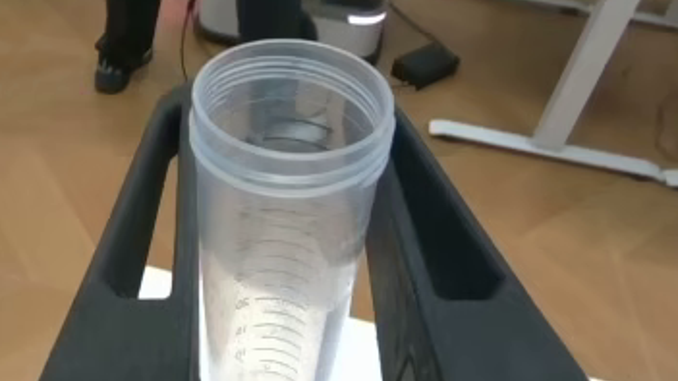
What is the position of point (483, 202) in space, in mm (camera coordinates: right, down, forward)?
(335, 24, 1579)

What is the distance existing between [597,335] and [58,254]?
1.083m

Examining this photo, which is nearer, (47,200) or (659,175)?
(47,200)

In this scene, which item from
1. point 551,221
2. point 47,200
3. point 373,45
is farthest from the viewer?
point 373,45

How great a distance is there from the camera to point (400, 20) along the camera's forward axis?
218.9 cm

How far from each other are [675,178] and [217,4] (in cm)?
130.8

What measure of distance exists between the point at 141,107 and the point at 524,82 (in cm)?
117.3

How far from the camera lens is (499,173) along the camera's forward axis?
1672mm

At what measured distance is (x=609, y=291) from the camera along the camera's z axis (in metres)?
1.452

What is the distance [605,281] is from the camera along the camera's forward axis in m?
1.469

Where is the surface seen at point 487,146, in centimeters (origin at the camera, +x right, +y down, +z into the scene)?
(38.5, -12.2, 174.5)

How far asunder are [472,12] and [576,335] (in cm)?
135.1

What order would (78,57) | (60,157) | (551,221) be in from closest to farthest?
(60,157) < (551,221) < (78,57)

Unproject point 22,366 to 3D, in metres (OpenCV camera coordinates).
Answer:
(-0.549, 0.310, 1.037)

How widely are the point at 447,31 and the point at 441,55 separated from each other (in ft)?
0.905

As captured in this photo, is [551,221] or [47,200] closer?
[47,200]

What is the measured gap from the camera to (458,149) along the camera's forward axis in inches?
67.30

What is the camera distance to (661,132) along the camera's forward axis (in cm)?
195.4

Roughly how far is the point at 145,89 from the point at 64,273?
0.649m

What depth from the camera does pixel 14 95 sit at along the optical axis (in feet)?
5.043

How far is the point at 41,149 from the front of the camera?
55.65 inches

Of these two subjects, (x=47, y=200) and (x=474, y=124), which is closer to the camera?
(x=47, y=200)

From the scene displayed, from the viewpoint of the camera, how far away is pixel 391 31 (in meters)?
2.119
